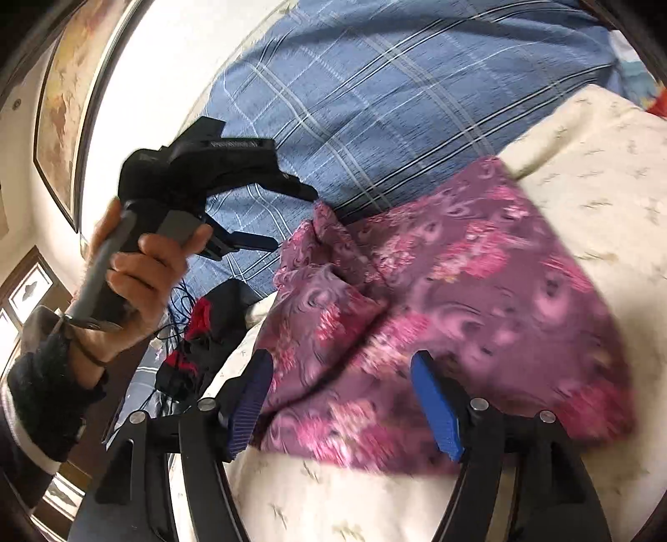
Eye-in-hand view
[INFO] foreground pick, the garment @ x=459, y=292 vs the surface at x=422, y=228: garment @ x=459, y=292
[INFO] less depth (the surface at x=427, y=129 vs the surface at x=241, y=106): surface at x=427, y=129
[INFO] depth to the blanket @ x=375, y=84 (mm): 263
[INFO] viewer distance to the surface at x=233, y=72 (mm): 344
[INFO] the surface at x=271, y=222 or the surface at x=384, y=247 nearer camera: surface at x=384, y=247
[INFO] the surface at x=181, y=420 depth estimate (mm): 65
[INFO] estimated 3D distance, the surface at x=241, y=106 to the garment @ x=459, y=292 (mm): 453
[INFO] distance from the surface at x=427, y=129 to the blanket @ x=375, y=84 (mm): 95
